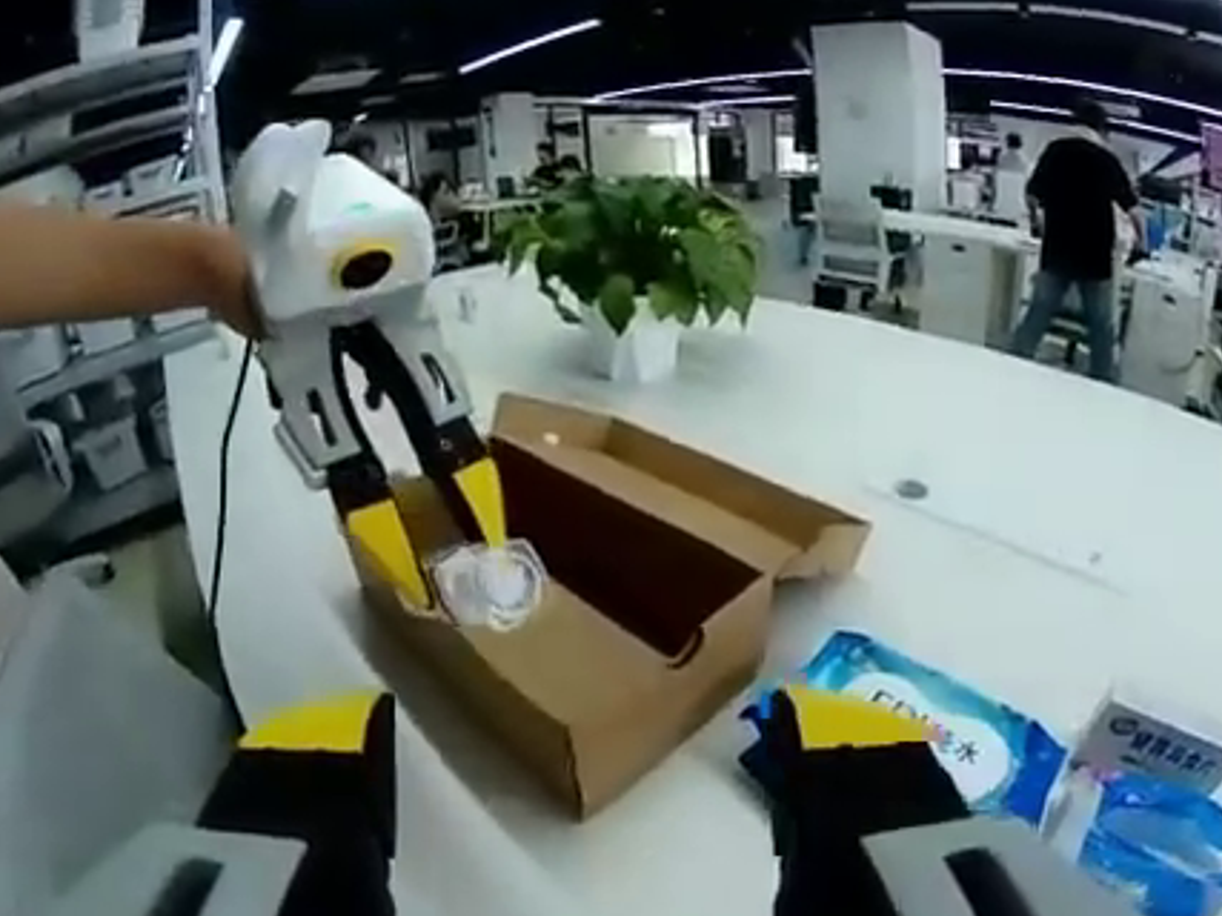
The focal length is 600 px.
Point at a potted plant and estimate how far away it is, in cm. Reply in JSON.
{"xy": [645, 256], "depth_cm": 75.7}
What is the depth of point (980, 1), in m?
3.139
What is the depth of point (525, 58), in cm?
546.6
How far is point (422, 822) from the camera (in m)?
0.279
